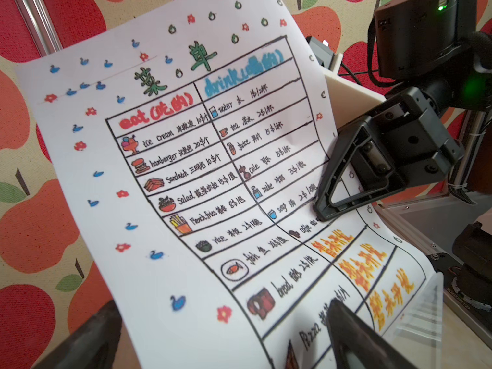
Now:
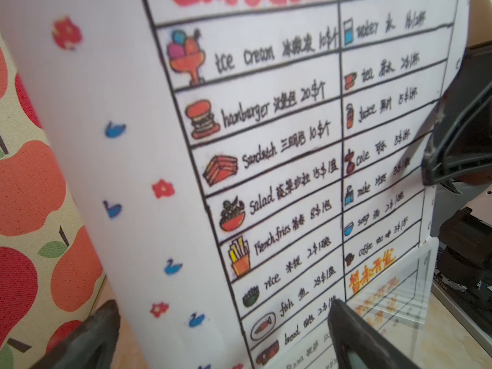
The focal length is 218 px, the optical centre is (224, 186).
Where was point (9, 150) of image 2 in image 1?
[31, 191]
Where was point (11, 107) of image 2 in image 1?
[33, 151]
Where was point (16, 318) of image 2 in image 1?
[35, 354]
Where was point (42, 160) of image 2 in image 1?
[59, 197]
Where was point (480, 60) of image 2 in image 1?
moved
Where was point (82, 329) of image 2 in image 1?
on the gripper
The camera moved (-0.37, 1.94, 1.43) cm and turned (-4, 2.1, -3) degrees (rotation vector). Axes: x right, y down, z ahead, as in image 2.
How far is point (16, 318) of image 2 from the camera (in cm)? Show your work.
Match in image 1: (35, 354)
Lens distortion: small, but non-square pixels can throw off triangulation
Estimated depth ≈ 32.6 cm
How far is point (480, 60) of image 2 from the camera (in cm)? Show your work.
Match in image 1: it moved, so can't triangulate
Estimated depth ≈ 12.7 cm
